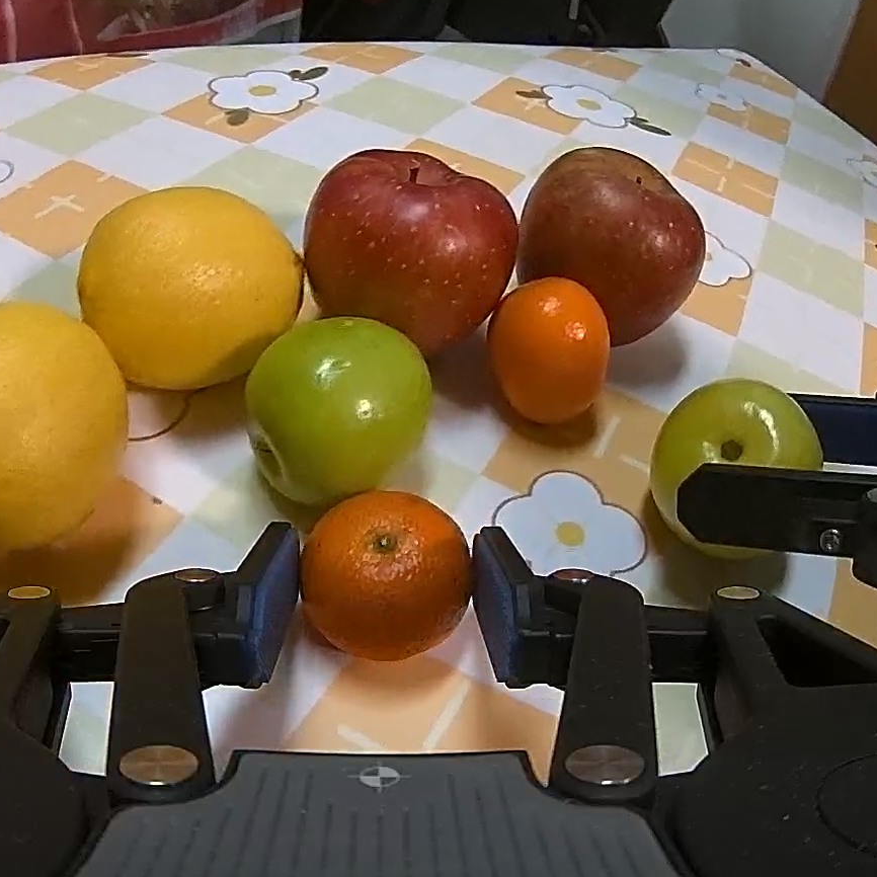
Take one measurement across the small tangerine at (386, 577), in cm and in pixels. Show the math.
Physical size ≈ 3.6 cm
Endpoints: (386, 490), (386, 661)
Size in pixels = 661 - 490 = 171 px
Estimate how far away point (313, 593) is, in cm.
14.7
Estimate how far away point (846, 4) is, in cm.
106.2
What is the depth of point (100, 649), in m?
0.094
